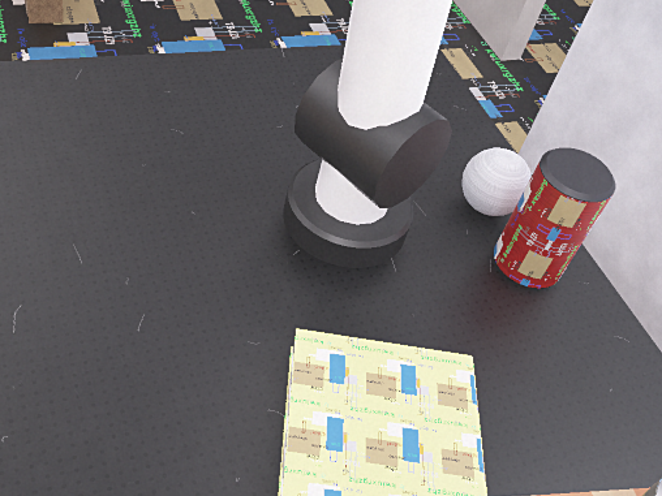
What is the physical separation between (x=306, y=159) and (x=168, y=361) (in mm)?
280

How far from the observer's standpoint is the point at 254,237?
718 millimetres

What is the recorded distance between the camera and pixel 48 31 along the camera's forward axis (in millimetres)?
2123

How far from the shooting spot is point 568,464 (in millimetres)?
624

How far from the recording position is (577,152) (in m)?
0.692

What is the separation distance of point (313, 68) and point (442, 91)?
154mm

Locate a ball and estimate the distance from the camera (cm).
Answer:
[495, 181], 75.3 cm

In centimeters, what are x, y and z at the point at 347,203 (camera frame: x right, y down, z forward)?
(1.4, -3.8, 68.8)

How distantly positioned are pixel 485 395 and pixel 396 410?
9.8cm

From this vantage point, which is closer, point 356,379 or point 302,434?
point 302,434

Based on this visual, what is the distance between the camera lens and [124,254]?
2.212 ft

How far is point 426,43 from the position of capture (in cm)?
56.6

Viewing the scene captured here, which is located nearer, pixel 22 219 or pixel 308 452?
pixel 308 452

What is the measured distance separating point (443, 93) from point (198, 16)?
1.560 metres

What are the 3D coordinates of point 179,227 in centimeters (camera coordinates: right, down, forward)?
(-13.6, -1.9, 70.8)

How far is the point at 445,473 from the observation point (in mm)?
565

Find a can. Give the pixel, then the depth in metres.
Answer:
(553, 216), 0.676 metres

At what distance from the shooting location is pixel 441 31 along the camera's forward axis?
571 millimetres

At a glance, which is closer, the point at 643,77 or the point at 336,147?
the point at 336,147
